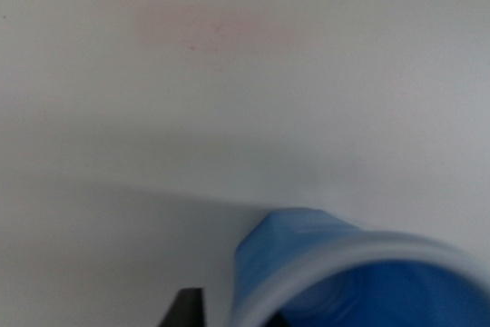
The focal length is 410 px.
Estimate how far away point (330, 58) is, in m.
0.148
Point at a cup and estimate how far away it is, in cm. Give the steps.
Location: (372, 272)
Endpoints: (234, 267), (480, 267)
Apparent span = 480 - 234 = 246 px
True span ≈ 9.8 cm
Distance = focal length · true span / apparent span = 410 · 9.8 / 246 = 16.3 cm
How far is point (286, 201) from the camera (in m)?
0.158
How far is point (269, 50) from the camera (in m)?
0.147
